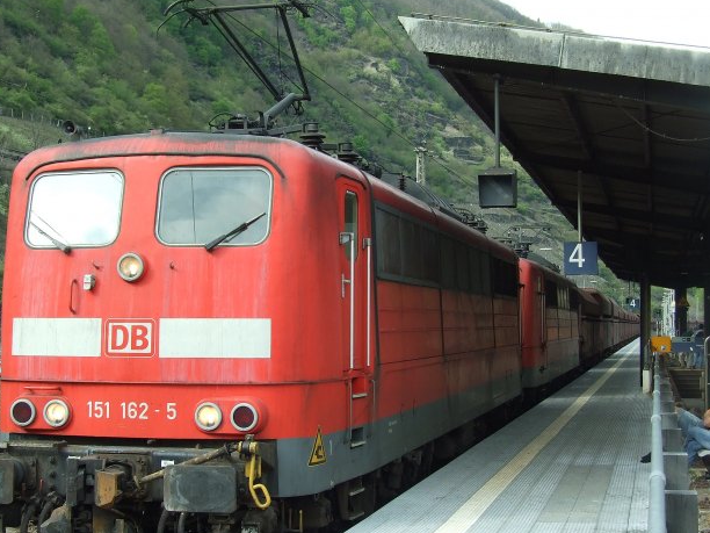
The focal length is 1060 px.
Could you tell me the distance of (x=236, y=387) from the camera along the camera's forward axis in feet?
23.6

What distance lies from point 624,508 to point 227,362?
3.36m

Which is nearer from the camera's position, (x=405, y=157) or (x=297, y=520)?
(x=297, y=520)

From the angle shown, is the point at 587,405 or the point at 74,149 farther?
the point at 587,405

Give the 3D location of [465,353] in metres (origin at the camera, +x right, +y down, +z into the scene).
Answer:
(1.33, 1.05, 12.78)

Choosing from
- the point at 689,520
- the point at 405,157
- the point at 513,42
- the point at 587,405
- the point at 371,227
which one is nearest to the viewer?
the point at 689,520

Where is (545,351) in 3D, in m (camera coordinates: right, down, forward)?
(4.06, 1.80, 22.60)

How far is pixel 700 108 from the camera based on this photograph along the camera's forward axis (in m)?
11.0

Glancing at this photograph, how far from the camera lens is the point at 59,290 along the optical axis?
768 cm

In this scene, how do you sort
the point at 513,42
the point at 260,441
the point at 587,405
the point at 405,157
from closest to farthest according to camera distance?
the point at 260,441 → the point at 513,42 → the point at 587,405 → the point at 405,157

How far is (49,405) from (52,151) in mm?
1961

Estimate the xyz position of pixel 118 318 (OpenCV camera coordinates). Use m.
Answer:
(-1.67, 0.37, 7.47)

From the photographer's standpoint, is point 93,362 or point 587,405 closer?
point 93,362

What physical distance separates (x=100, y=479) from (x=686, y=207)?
55.4 ft

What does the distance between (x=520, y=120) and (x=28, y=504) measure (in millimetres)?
10102

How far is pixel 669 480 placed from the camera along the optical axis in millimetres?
7523

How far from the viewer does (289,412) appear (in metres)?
7.18

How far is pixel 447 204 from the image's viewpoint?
14288 millimetres

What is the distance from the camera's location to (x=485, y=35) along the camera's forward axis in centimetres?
1149

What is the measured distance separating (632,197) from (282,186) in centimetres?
1507

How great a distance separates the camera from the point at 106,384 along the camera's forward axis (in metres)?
7.41

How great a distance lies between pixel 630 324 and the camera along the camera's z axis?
2982 inches

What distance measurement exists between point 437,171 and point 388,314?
233 ft
